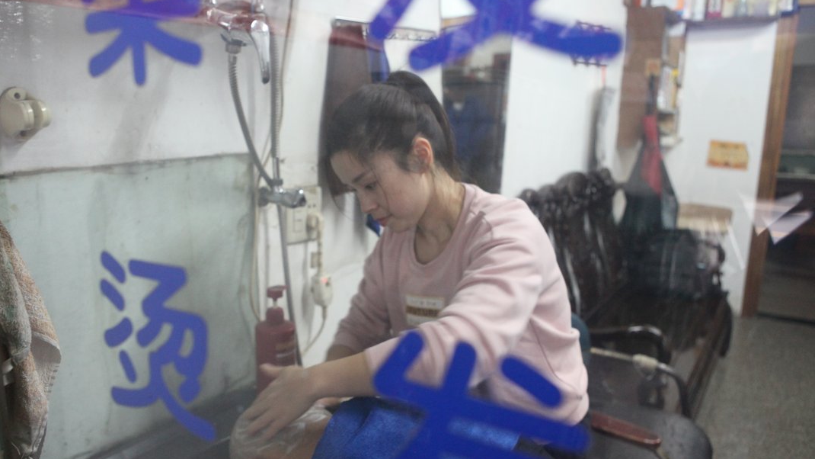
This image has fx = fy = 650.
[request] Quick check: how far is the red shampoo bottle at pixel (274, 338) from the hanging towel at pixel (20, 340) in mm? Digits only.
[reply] 588
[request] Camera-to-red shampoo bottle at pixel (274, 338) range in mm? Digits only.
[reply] 1606
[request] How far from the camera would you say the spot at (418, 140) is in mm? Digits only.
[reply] 1121
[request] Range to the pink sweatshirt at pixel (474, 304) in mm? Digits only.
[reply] 1099
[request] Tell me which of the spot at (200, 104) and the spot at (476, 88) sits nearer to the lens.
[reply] spot at (476, 88)
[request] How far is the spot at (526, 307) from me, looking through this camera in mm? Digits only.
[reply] 1134
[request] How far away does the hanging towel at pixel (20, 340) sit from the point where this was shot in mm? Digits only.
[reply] 1185
